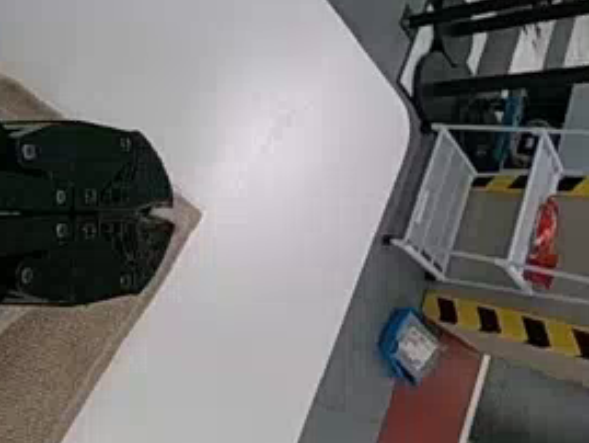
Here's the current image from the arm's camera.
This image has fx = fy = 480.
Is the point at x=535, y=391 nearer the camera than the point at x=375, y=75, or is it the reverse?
The point at x=375, y=75.
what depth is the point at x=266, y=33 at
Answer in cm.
33.7 cm.
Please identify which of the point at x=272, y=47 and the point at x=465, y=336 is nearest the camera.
The point at x=272, y=47.
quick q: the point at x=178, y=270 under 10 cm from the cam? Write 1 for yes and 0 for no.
0
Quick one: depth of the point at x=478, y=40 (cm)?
226.8 cm.
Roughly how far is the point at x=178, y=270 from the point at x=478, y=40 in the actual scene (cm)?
238.2 cm.
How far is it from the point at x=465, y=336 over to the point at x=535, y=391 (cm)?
167.3 cm.
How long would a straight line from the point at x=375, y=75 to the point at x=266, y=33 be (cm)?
12.7 cm.
